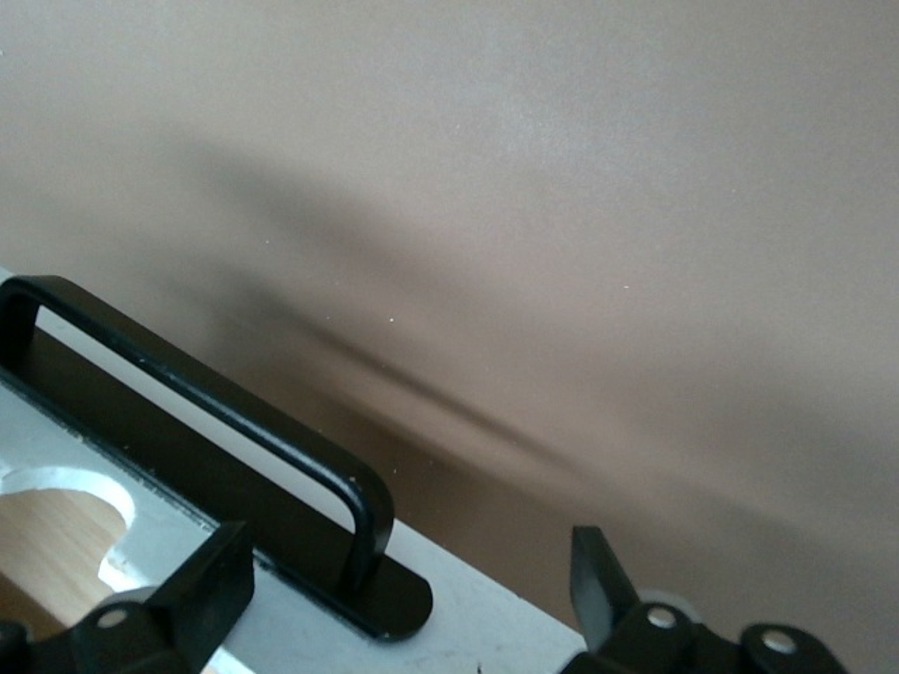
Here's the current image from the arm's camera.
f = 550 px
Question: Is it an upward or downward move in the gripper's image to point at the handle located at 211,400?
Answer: up

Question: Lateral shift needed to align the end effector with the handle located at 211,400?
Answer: 60 millimetres to the left

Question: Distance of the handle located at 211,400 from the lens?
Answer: 158 millimetres

